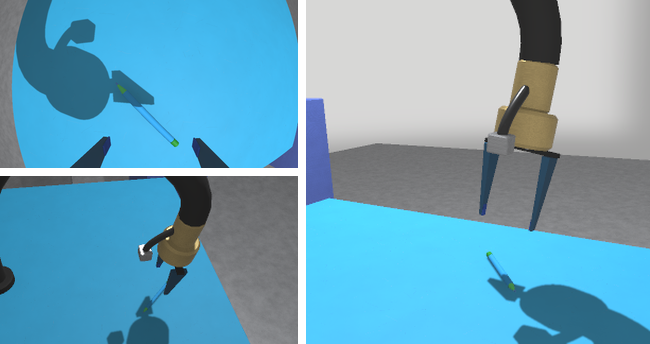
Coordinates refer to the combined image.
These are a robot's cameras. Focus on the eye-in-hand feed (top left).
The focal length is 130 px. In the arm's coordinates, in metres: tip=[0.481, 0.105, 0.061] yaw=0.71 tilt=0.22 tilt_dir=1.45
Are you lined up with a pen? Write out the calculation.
Pen: pixel (147, 115)
Spot straight below the gripper: (142, 119)
Error right in the picture ≈ 0.006 m
Error up in the picture ≈ 0.008 m
Picture right, in the arm's axes = (cos(yaw), sin(yaw)) = (cos(0.71), sin(0.71)) = (0.758, 0.652)
Picture up, in the arm's axes = (-sin(yaw), cos(yaw)) = (-0.652, 0.758)
Move = error right · picture right + error up · picture up = 0.006 · (0.758, 0.652) + 0.008 · (-0.652, 0.758) = (-0.001, 0.010) m
New position = tip + move = (0.481, 0.105) + (-0.001, 0.010) = (0.480, 0.115) m
Length of the move = √((-0.001)² + 0.010²) = 0.010 m
Lined up (within 0.02 m)? 0.010 < 0.02, so yes
